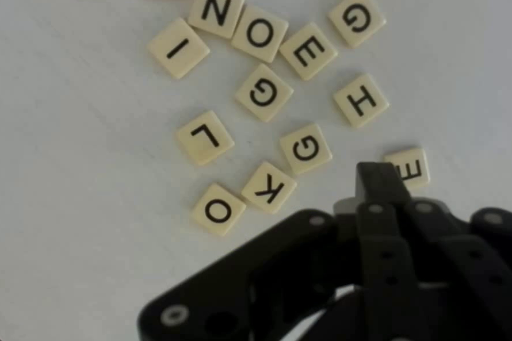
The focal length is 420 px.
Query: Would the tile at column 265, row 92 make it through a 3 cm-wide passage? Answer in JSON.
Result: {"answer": true}
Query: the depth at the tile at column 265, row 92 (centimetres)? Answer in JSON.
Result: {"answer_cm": 18.0}
